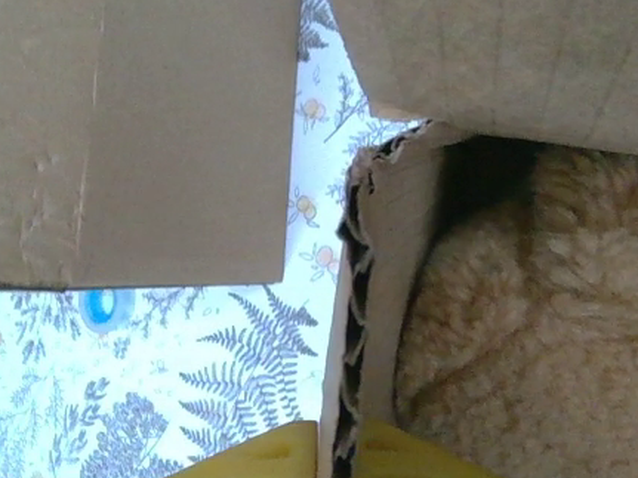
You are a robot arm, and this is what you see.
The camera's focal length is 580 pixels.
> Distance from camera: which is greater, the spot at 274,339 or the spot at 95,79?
I think the spot at 274,339.
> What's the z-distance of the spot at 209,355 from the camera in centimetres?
Depth: 39.8 cm.
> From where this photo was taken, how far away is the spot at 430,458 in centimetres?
The spot at 430,458 sits about 7.6 cm away.
